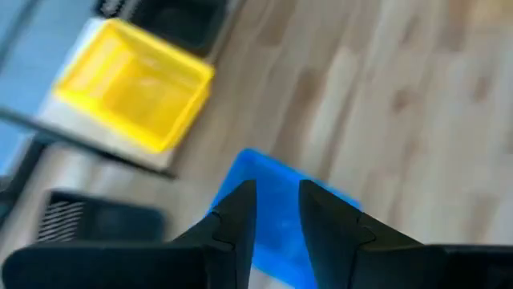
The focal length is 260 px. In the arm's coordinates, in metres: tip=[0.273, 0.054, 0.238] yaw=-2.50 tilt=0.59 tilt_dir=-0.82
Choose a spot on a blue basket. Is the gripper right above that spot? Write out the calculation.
Blue basket: pixel (280, 254)
Where the gripper would land: (280, 205)
Gap right in the picture ≈ -0.001 m
Gap up in the picture ≈ -0.063 m
Picture right, in the arm's axes = (cos(yaw), sin(yaw)) = (cos(-2.50), sin(-2.50)) = (-0.801, -0.598)
Picture up, in the arm's axes = (-sin(yaw), cos(yaw)) = (0.598, -0.801)
Move = gap right · picture right + gap up · picture up = -0.001 · (-0.801, -0.598) + (-0.063) · (0.598, -0.801) = (-0.037, 0.051) m
Target = tip + move = (0.273, 0.054) + (-0.037, 0.051) = (0.236, 0.105) m
Length of the move = √((-0.037)² + 0.051²) = 0.063 m
Lined up (within 0.02 m)? 0.063 ≥ 0.02, so no
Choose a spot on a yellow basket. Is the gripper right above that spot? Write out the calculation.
Yellow basket: pixel (134, 80)
Where the gripper would land: (280, 205)
Gap right in the picture ≈ -0.222 m
Gap up in the picture ≈ 0.187 m
Picture right, in the arm's axes = (cos(yaw), sin(yaw)) = (cos(-2.50), sin(-2.50)) = (-0.801, -0.598)
Picture up, in the arm's axes = (-sin(yaw), cos(yaw)) = (0.598, -0.801)
Move = gap right · picture right + gap up · picture up = -0.222 · (-0.801, -0.598) + 0.187 · (0.598, -0.801) = (0.290, -0.017) m
Target = tip + move = (0.273, 0.054) + (0.290, -0.017) = (0.563, 0.037) m
Length of the move = √(0.290² + (-0.017)²) = 0.290 m
Lined up (within 0.02 m)? 0.290 ≥ 0.02, so no
